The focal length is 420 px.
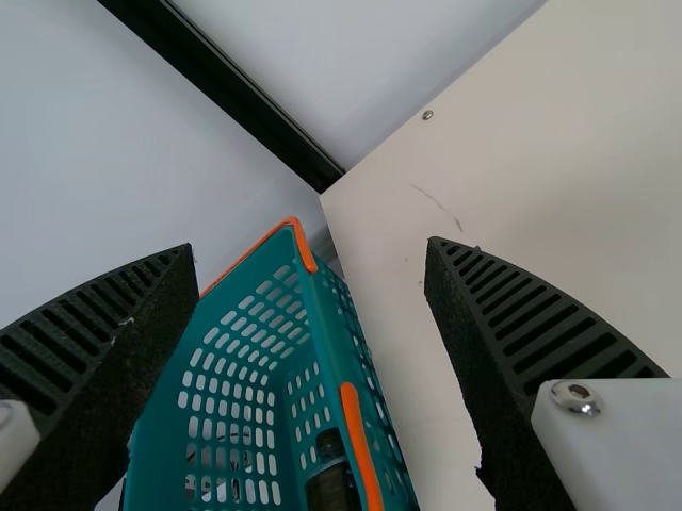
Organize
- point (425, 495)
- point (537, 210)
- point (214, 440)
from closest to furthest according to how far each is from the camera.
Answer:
point (425, 495) < point (537, 210) < point (214, 440)

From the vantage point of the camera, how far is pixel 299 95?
1.643 feet

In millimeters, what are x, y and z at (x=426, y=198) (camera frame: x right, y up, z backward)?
(84, 49, -409)

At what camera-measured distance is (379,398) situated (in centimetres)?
32.7

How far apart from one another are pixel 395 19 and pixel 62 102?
0.380 m

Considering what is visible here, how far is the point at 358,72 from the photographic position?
498 mm

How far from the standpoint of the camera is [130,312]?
0.096 meters

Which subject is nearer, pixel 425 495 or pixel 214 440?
pixel 425 495

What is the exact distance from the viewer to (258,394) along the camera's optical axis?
567 mm

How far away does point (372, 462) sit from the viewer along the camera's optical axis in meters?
0.241

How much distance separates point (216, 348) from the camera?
55.0cm

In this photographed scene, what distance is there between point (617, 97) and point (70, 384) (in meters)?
0.399

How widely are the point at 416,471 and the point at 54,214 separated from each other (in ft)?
1.727

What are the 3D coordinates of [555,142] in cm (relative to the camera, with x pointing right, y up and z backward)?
(18.0, 8.9, -34.6)

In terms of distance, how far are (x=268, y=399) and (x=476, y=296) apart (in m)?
0.528

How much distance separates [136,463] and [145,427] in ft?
0.125

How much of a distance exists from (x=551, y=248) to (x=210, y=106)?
396 millimetres

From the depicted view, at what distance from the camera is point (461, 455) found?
27.6 centimetres

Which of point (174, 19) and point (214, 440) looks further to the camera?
point (214, 440)

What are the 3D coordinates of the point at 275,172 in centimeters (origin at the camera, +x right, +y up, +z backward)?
(-8.9, 10.3, -56.4)

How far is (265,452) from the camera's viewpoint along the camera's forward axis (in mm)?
508

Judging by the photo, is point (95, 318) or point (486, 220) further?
point (486, 220)

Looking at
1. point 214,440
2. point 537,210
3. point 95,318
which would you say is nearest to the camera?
point 95,318
